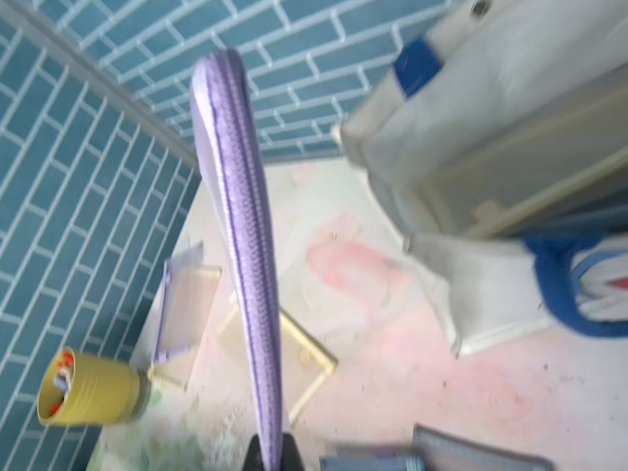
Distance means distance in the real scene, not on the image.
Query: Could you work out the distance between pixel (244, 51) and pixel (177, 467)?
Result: 62.6 cm
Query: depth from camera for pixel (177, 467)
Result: 51.9 cm
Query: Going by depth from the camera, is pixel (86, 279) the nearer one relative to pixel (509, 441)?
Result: No
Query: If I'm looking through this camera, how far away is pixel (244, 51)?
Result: 50.3 cm
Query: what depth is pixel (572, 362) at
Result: 36.7 cm
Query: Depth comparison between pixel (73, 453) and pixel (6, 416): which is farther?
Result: Pixel (73, 453)
